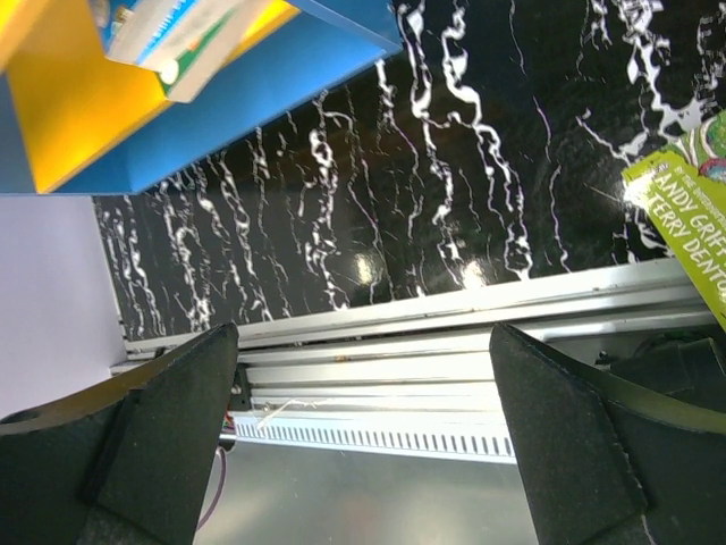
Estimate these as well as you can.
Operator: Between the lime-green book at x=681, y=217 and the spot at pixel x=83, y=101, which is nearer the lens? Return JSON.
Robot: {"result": "lime-green book at x=681, y=217"}
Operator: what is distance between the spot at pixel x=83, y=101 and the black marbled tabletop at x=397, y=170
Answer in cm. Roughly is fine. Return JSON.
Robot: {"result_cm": 36}
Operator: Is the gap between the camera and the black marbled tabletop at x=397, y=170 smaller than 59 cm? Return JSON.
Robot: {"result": true}
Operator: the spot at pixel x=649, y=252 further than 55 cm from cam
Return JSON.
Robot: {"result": false}
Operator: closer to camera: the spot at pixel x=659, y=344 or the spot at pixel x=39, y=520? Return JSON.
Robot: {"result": "spot at pixel x=39, y=520"}
